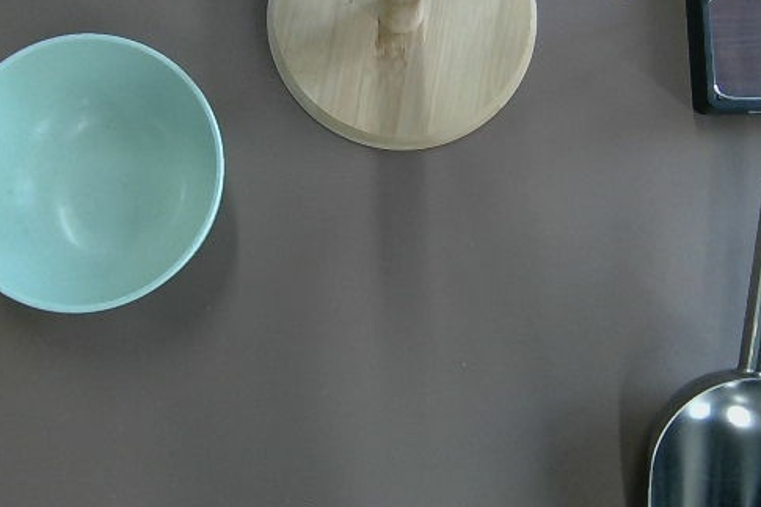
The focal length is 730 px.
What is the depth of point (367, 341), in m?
0.388
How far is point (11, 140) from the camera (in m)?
0.368
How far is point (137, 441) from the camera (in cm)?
38.1
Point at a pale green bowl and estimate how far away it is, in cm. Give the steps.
Position in the image: (82, 157)
Endpoints: (82, 35), (82, 311)
Size in pixels = 311 - 35 = 276 px
Real size ≈ 13.3 cm
Distance = focal length · real size / size in pixels = 730 · 13.3 / 276 = 35.2 cm
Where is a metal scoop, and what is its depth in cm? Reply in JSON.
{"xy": [752, 459], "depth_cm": 35.6}
